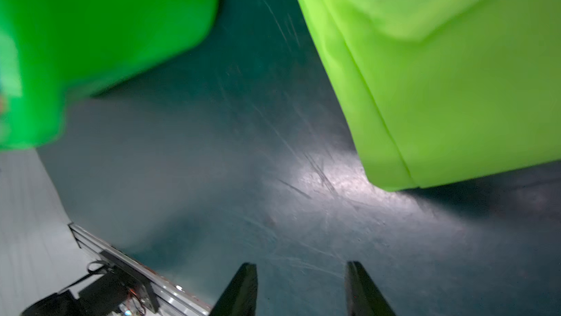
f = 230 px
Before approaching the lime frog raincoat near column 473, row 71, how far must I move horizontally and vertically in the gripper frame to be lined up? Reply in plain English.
To line the gripper up with the lime frog raincoat near column 473, row 71 in its own frame, it should move 2.4 inches to the right and 3.0 inches up.
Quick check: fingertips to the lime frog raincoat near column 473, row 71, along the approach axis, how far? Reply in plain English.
The approach-axis offset between the TCP and the lime frog raincoat near column 473, row 71 is 0.7 inches.
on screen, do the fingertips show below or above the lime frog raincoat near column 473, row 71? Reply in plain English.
The fingertips appear below the lime frog raincoat near column 473, row 71 in the shot.
